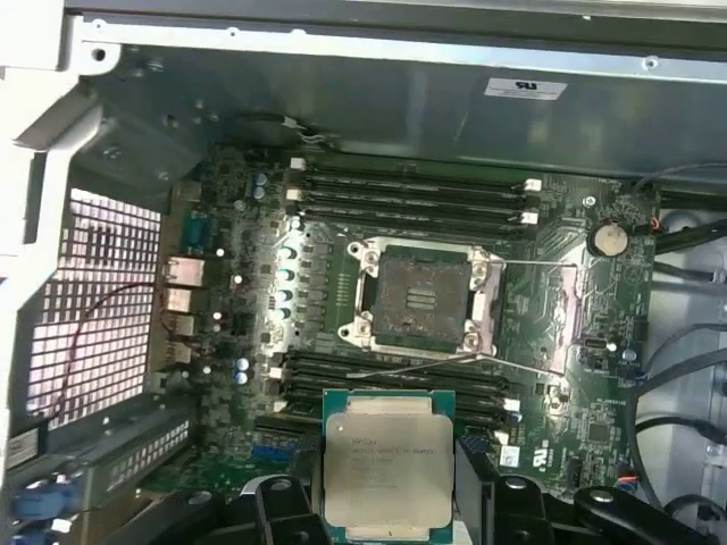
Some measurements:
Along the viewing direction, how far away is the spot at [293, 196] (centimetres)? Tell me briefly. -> In this image, the depth of the spot at [293, 196] is roughly 28.7cm.
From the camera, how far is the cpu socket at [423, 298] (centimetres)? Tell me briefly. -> The estimated depth of the cpu socket at [423, 298] from the camera is 29.4cm.
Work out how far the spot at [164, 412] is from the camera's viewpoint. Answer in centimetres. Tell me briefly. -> The spot at [164, 412] is at a depth of 27.8cm.
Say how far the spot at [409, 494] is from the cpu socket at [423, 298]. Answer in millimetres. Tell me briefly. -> The distance of the spot at [409, 494] from the cpu socket at [423, 298] is about 158mm.
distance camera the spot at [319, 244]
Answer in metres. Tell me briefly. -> The depth of the spot at [319, 244] is 0.298m.
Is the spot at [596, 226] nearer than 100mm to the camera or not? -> no
